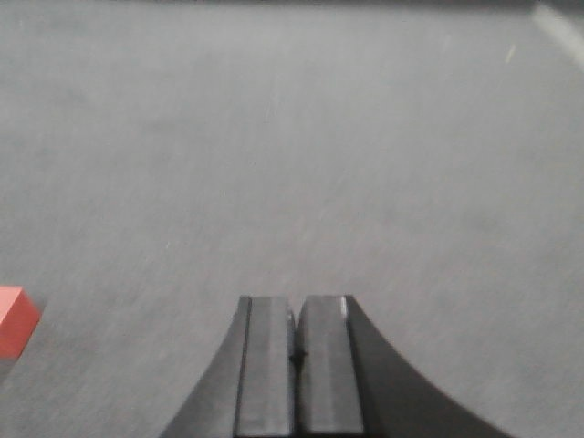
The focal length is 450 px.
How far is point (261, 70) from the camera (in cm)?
64.7
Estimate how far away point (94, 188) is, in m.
0.450
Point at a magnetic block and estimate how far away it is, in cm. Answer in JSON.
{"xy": [14, 319], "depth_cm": 30.9}
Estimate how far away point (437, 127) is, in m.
0.538
